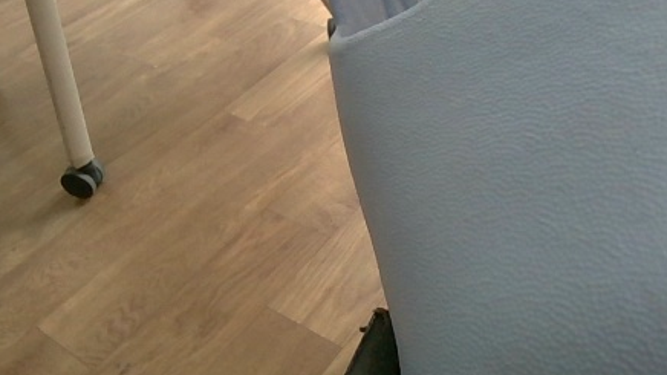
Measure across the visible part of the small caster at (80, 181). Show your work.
True size ~ 6.1 cm
Edge pixels: (69, 193), (99, 162)
Apparent size = sqrt((99 - 69)**2 + (193 - 162)**2) = 43 px
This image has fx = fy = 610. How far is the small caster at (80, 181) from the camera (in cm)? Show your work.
Depth = focal length * true size / apparent size = 610 * 6.1 / 43 = 86.5 cm
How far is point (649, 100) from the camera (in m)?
0.058
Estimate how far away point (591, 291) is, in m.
0.058
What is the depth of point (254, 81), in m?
1.076
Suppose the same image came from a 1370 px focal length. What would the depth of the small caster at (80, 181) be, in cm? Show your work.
Depth = focal length * true size / apparent size = 1370 * 6.1 / 43 = 194.3 cm
